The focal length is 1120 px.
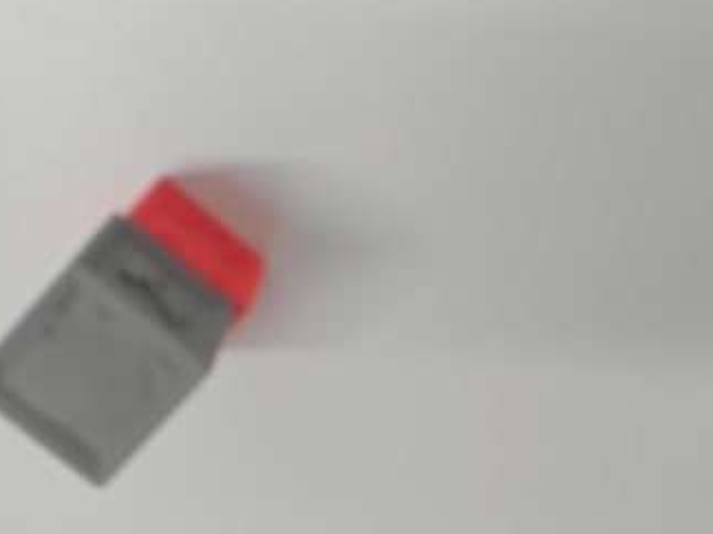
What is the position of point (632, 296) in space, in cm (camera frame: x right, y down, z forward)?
(11.2, 1.2, 45.3)

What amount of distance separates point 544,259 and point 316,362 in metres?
0.103

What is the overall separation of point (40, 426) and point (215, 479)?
0.137 m

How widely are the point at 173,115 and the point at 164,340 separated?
4.63 inches

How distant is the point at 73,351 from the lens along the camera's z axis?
1.155 feet

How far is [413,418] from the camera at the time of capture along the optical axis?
47.3 centimetres

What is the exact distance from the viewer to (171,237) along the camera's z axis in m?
0.408

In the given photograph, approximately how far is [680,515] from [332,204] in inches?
7.93

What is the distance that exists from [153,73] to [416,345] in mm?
151

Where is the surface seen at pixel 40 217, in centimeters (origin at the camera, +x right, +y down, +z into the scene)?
(-12.5, -2.0, 45.0)

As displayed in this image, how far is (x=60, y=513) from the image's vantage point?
0.492m

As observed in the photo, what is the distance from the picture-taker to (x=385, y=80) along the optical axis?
0.428m

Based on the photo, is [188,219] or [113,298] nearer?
[113,298]

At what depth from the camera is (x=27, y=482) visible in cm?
48.8

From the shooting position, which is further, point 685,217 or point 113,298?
point 685,217

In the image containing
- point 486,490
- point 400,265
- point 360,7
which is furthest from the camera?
point 486,490

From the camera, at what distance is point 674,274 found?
17.69 inches

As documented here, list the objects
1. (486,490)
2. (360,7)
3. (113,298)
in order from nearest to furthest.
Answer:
(113,298) < (360,7) < (486,490)

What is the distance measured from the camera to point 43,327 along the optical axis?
1.147ft

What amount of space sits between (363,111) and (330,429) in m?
0.136

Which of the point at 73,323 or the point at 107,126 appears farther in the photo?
the point at 107,126

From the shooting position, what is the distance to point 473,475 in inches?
18.93

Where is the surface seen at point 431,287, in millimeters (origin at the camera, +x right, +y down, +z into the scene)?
(30, 8, 455)
